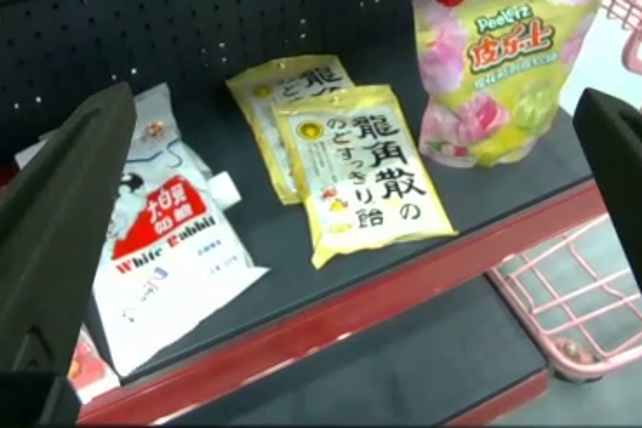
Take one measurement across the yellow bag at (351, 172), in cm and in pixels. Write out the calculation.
Actual size ≈ 12.2 cm
Endpoints: (298, 186), (417, 156)
Size in the image = √((417 − 298)² + (186 − 156)²) = 123 px
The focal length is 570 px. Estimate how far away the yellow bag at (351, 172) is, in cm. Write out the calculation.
Depth = focal length × actual size / size in the image = 570 × 12.2 / 123 = 56.5 cm
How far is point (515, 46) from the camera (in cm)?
50.8
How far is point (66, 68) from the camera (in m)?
0.564
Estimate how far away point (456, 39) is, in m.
0.492
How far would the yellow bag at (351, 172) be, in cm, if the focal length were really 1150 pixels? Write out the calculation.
Depth = focal length × actual size / size in the image = 1150 × 12.2 / 123 = 114.1 cm
